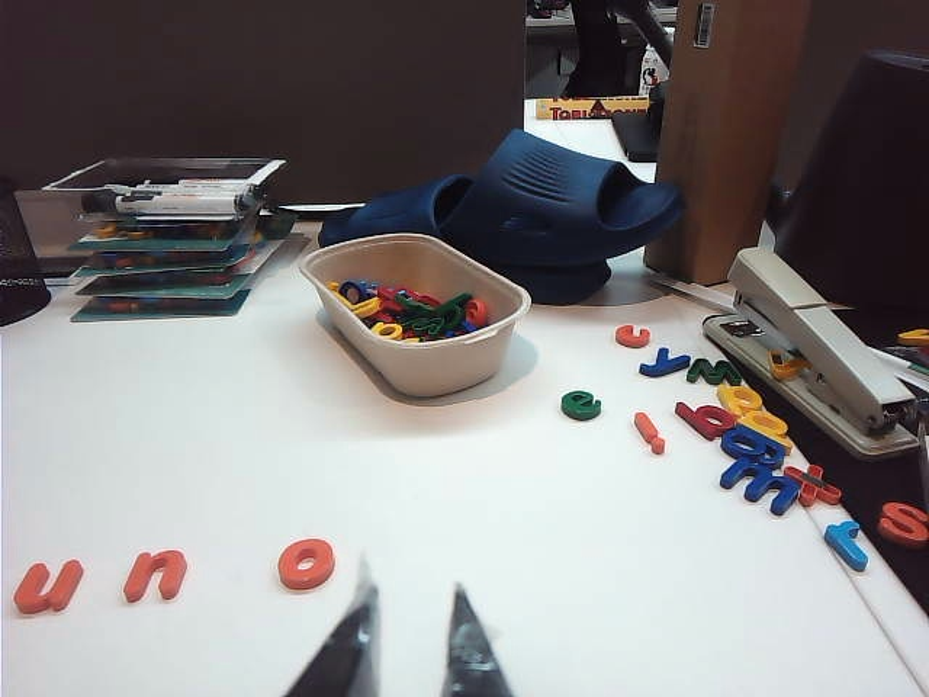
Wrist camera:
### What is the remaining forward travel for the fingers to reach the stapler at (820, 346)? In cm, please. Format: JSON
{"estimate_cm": 26.3}

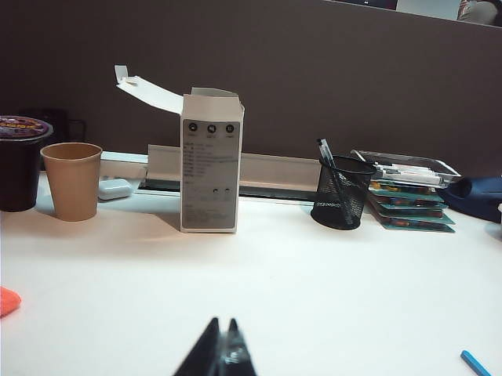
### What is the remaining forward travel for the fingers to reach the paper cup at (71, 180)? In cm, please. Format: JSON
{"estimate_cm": 34.7}

